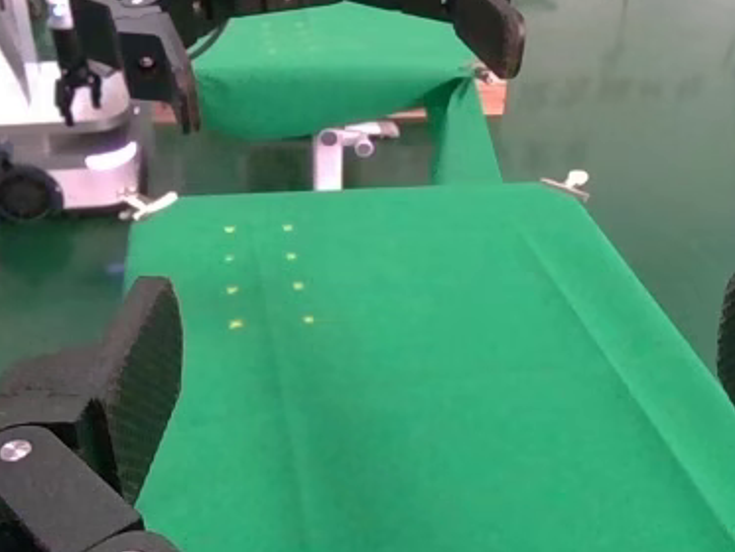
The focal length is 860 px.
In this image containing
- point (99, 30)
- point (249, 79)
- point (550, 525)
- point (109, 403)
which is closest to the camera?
point (109, 403)

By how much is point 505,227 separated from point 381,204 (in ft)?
0.520

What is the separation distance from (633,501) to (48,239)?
1485 millimetres

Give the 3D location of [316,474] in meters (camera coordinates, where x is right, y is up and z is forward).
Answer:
(-0.041, -0.158, 0.697)

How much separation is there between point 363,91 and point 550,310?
709mm

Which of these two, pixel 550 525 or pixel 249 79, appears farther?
pixel 249 79

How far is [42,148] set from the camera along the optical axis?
184.8 cm

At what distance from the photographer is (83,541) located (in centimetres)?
8.7

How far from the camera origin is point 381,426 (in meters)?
0.735

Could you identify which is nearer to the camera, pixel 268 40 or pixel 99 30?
pixel 99 30

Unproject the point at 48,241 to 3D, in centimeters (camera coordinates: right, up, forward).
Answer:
(-66.9, 7.3, 182.4)

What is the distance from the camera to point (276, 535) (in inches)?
25.59

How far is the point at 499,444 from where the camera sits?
71.5 centimetres

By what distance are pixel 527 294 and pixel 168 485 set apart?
1.337ft

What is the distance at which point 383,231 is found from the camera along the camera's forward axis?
1.001m

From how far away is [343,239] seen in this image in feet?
3.230

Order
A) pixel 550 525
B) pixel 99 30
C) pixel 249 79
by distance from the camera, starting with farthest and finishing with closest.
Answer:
pixel 249 79, pixel 550 525, pixel 99 30

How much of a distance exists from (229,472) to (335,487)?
3.45 inches

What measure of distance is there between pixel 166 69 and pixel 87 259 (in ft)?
5.217

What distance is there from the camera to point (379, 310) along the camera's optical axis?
0.871 m

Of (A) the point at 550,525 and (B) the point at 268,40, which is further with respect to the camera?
(B) the point at 268,40

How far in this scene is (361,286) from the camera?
90.2 cm

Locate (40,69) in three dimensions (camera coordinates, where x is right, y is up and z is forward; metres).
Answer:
(-0.701, 0.443, 1.852)
